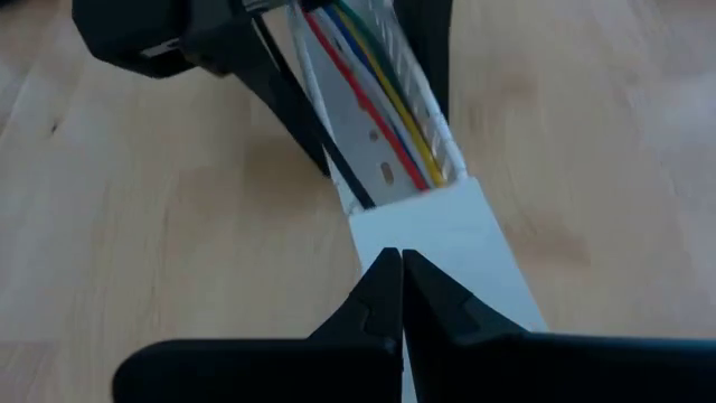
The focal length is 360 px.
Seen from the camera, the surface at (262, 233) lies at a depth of 19.3 cm.
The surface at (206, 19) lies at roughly 13.6 cm from the camera.
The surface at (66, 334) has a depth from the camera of 18.2 cm.
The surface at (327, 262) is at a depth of 18.3 cm.
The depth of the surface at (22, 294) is 19.3 cm.
